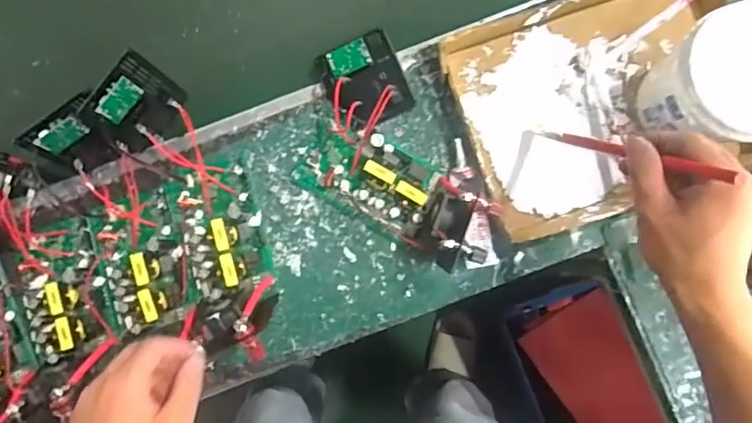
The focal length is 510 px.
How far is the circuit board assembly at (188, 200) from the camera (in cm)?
53.3
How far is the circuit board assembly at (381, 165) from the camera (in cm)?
54.1
